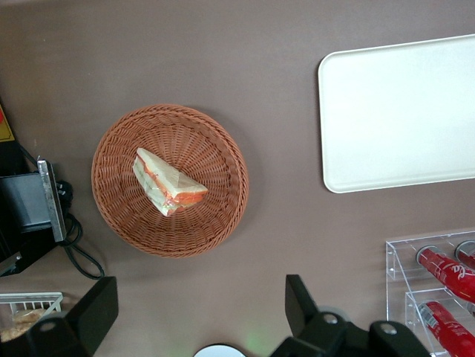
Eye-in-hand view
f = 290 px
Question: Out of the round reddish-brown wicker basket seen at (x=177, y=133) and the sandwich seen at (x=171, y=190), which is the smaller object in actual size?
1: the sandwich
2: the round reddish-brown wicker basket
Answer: 1

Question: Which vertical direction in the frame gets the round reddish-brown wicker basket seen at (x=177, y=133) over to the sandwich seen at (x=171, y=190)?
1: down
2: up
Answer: 1

